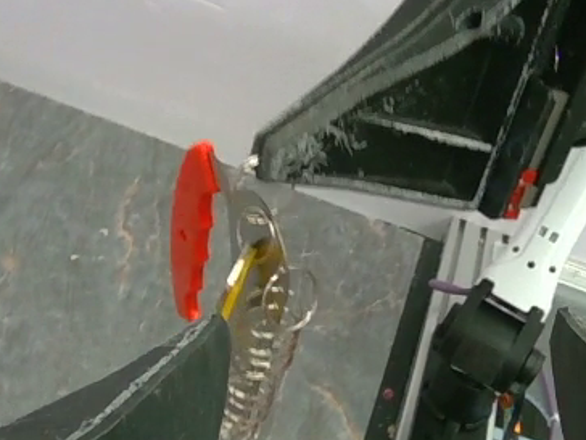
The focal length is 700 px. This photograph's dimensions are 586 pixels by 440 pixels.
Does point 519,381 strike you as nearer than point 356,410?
Yes

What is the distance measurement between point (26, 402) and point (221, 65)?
466 mm

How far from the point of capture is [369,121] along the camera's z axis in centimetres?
22.5

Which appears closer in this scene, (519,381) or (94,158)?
(519,381)

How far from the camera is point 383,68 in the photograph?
22.2 cm

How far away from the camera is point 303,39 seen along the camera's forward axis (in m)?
0.830

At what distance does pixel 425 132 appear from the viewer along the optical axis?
0.231 metres

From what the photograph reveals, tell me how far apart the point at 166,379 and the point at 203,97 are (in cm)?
82.9

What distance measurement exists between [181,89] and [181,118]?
4.0 centimetres

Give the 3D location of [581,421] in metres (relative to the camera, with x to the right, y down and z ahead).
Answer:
(0.052, 0.036, 0.119)

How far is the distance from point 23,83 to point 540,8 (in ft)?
2.956

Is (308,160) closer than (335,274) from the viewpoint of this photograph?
Yes

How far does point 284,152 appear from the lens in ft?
0.714

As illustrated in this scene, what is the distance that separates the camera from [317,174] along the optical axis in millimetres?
227

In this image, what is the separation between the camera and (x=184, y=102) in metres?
0.930

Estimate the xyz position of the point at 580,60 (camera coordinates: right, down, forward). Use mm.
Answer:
(97, -54, 224)

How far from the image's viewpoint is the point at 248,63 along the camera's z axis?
2.850 feet

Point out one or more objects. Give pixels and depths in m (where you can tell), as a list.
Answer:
- red tag (193, 229)
- keyring (261, 344)
- gold key (242, 282): 0.230 m
